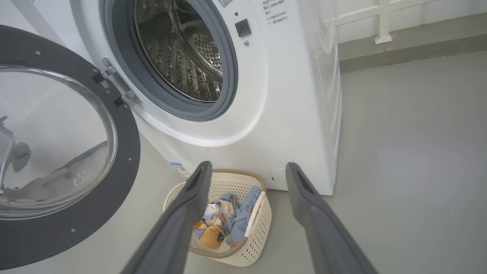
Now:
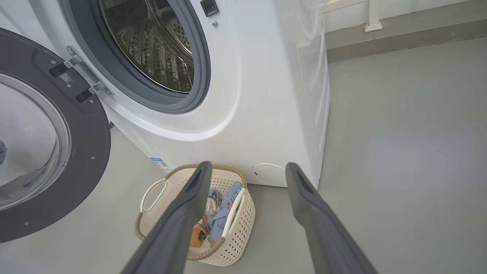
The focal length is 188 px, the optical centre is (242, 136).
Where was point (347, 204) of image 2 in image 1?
[362, 210]
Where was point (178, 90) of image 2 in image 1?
[199, 99]
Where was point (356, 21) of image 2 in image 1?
[366, 33]
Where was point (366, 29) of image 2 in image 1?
[377, 41]
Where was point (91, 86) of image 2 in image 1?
[123, 94]
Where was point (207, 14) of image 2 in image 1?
[240, 34]
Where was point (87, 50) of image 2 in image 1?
[122, 62]
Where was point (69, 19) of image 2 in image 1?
[108, 34]
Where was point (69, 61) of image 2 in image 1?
[104, 71]
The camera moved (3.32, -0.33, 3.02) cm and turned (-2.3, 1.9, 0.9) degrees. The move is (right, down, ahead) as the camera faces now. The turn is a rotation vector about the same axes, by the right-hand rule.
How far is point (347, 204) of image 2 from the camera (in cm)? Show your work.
In image 1: (362, 210)
Lens distortion: small
Without the rotation = (362, 210) rotated by (2.3, -1.9, -0.9) degrees = (353, 198)
Parallax in x = 353 - 347 = 6 px, too small to triangulate
Estimated depth: about 43.3 cm
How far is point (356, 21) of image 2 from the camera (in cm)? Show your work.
In image 1: (366, 33)
Lens distortion: small
Without the rotation = (366, 33) rotated by (2.3, -1.9, -0.9) degrees = (358, 23)
Parallax in x = 358 - 356 = 2 px, too small to triangulate
Estimated depth: about 90.6 cm
